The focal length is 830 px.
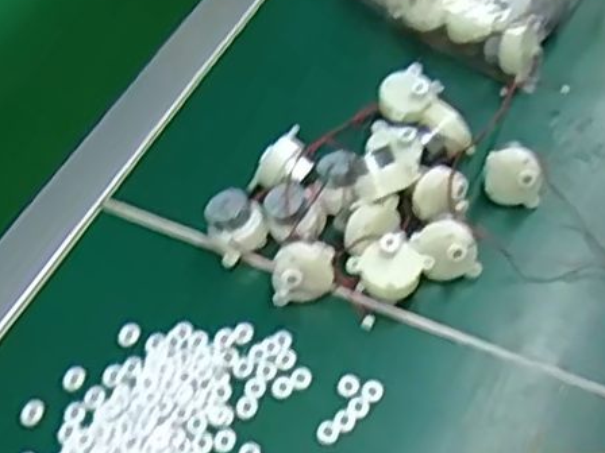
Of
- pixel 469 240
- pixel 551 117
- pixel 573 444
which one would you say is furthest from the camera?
pixel 551 117

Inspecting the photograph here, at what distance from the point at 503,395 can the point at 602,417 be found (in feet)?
0.163

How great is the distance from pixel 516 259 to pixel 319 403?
0.141 meters

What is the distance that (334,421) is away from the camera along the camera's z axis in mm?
412

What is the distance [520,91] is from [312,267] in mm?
206

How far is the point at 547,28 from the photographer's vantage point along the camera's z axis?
21.72 inches

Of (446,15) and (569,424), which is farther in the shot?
(446,15)

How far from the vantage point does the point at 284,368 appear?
430mm

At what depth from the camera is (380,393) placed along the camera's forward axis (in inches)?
16.46

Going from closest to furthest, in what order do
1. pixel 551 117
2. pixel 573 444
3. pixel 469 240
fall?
pixel 573 444 → pixel 469 240 → pixel 551 117

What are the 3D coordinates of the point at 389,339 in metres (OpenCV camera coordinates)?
(0.046, 0.060, 0.438)

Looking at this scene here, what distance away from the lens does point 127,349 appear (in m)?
0.443

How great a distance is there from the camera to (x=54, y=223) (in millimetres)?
606

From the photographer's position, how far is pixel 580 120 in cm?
52.6

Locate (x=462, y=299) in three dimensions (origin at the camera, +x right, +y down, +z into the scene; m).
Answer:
(0.088, 0.040, 0.452)

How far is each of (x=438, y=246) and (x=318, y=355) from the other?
0.284 feet

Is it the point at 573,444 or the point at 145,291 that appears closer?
the point at 573,444

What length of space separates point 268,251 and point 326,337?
0.217ft

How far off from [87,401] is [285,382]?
3.99 inches

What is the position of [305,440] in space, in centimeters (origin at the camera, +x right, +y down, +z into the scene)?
(0.2, 10.6, 40.7)

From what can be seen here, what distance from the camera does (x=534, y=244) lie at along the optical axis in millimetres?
471

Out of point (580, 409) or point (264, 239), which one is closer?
point (580, 409)

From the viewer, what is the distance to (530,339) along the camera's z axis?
1.424 ft
